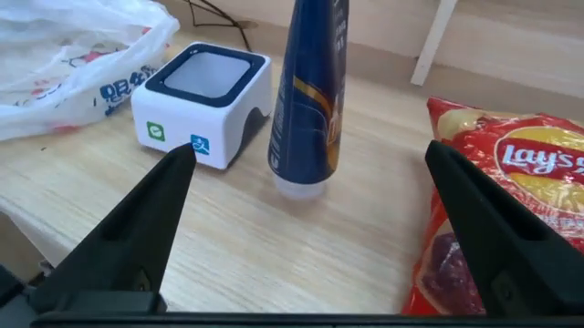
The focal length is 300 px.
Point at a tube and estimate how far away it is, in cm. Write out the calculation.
Pixel: (310, 100)
Edge pixels: (277, 94), (343, 101)
Size in pixels = sqrt((343 - 277)**2 + (101 - 94)**2) = 66 px
Actual size ~ 4.5 cm
Depth = focal length * actual size / size in pixels = 300 * 4.5 / 66 = 20.5 cm
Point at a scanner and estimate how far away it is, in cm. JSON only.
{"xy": [203, 103], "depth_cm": 25.4}
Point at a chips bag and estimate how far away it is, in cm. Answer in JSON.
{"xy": [538, 189], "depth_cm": 18.5}
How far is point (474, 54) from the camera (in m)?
0.457
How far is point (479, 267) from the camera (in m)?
0.087
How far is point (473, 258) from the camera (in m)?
0.090
